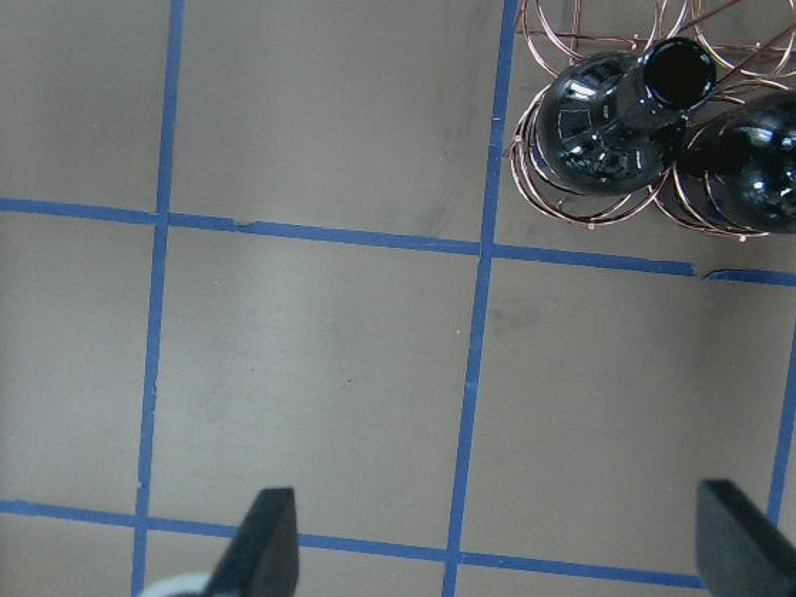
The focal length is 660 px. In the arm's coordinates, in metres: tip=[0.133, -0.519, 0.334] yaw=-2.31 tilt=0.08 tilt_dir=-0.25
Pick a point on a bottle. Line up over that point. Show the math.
Bottle: at (618, 156)
Going straight down, the gripper lands at: (477, 322)
Gap right in the image ~ 0.066 m
Gap up in the image ~ 0.100 m
Image right, in the arm's axes = (cos(yaw), sin(yaw)) = (cos(-2.31), sin(-2.31)) = (-0.674, -0.739)
Image up, in the arm's axes = (-sin(yaw), cos(yaw)) = (0.739, -0.674)
Move = gap right * image right + gap up * image up = 0.066 * (-0.674, -0.739) + 0.100 * (0.739, -0.674) = (0.029, -0.116) m
Goal = tip + move = (0.133, -0.519) + (0.029, -0.116) = (0.162, -0.635) m
Length of the move = sqrt(0.029**2 + (-0.116)**2) = 0.120 m
Lined up to begin with (within 0.02 m)? 0.120 >= 0.02, so no
